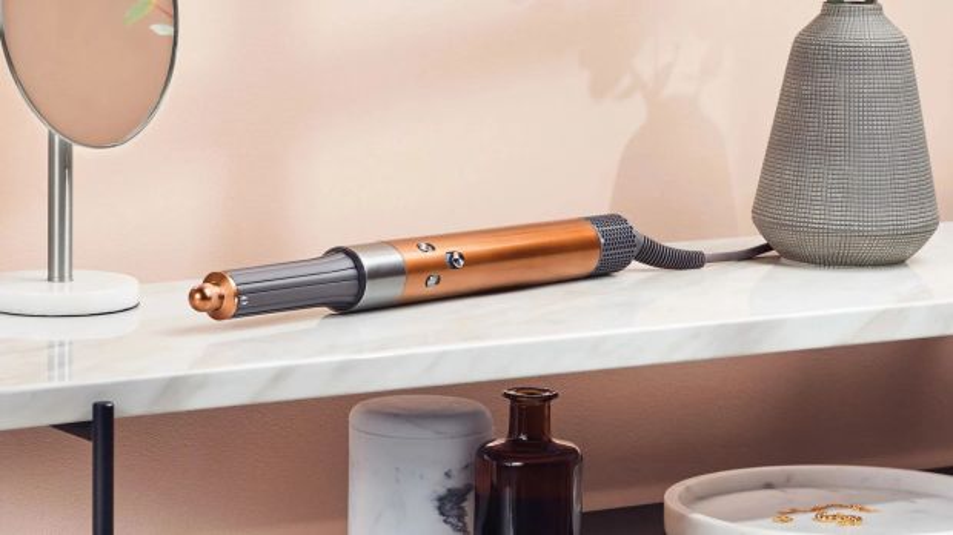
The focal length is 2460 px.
Sanity check: how long is the canister lid really (meters)? Tell me briefly. -> Probably 0.15 m.
Estimate the real-world distance between the canister lid @ (421,417) and the black cable @ (686,255). I need it in meters. Tell me briefly. -> It's about 0.40 m.
